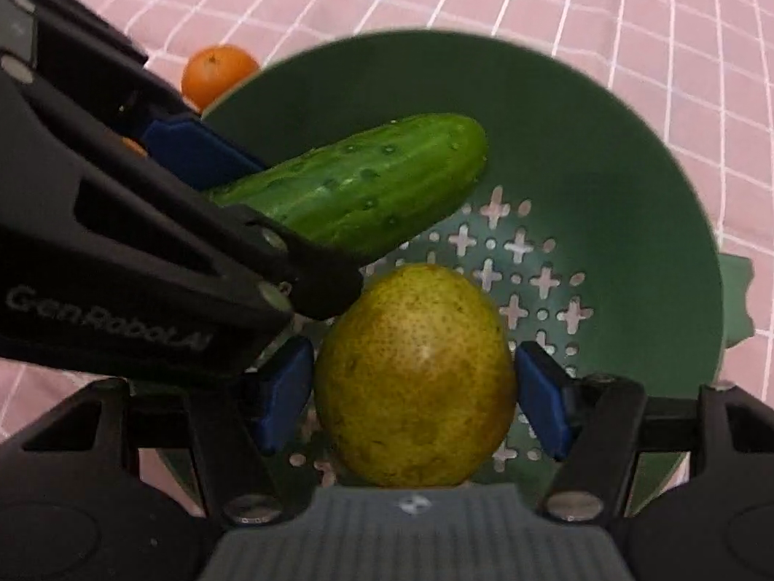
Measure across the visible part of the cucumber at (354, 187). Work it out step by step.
True size ≈ 3.5 cm
Edges: (337, 143), (381, 256)
Size in pixels = √((381 - 337)² + (256 - 143)²) = 121 px
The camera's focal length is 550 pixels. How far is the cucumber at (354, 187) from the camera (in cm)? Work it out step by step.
Distance from the camera = focal length × true size / size in pixels = 550 × 3.5 / 121 = 15.9 cm
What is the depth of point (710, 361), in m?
0.15
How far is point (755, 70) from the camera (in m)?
0.32
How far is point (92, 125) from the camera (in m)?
0.08
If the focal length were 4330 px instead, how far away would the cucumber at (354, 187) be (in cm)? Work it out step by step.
Distance from the camera = focal length × true size / size in pixels = 4330 × 3.5 / 121 = 125.2 cm
